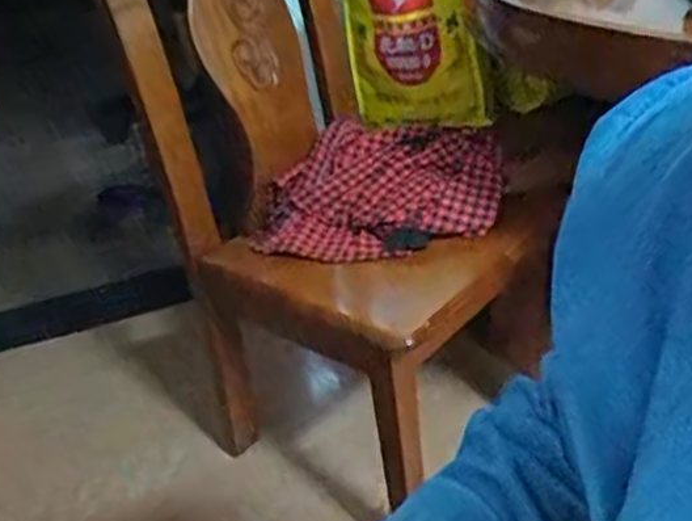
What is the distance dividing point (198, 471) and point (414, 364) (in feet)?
1.70

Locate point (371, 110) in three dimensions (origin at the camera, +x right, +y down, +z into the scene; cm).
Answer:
(5.0, -28.5, 145.2)

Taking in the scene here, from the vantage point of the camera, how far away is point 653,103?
0.30 metres

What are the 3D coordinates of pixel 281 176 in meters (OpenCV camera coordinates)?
(-0.098, -0.128, 1.174)

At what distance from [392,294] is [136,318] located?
35.94 inches

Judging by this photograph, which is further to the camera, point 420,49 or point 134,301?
point 134,301

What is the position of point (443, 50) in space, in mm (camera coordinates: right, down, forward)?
(174, -371, 1340)

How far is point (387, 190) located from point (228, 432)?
21.94 inches

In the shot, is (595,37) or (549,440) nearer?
(549,440)

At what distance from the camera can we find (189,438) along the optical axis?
4.529 ft

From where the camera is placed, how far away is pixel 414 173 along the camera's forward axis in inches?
45.31

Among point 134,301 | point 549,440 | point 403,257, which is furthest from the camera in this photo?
point 134,301

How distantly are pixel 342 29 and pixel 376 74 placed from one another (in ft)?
0.36

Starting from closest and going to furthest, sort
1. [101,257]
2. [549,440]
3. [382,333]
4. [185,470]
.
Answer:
[549,440], [382,333], [185,470], [101,257]

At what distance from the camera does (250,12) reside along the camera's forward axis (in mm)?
1175

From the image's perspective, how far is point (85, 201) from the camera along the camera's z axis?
1.41 m

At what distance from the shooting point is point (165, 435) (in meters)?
1.39

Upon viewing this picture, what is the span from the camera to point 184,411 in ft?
4.62

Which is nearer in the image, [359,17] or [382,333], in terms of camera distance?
[382,333]

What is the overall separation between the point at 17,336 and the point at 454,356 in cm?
112.0

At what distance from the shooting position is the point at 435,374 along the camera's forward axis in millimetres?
1066

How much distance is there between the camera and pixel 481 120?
137.3cm

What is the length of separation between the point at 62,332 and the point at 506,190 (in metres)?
1.23
